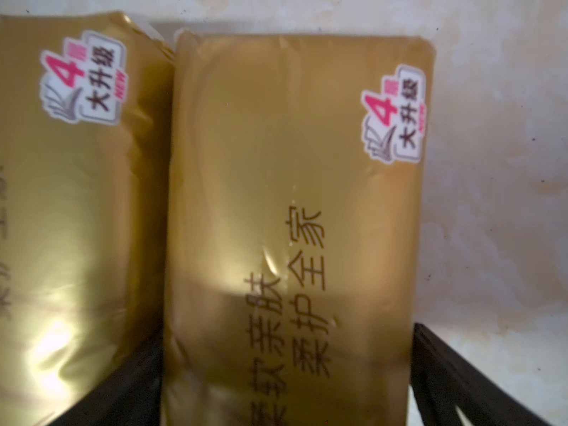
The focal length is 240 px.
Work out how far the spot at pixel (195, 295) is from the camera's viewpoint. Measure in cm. 7.1cm.
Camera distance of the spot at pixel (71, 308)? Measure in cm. 7.4cm.
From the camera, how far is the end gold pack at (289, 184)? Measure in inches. 2.6in.
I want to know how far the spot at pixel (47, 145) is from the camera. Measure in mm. 71mm.
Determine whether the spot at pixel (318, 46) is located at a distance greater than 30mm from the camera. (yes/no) Yes.
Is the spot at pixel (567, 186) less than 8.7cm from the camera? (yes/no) No.
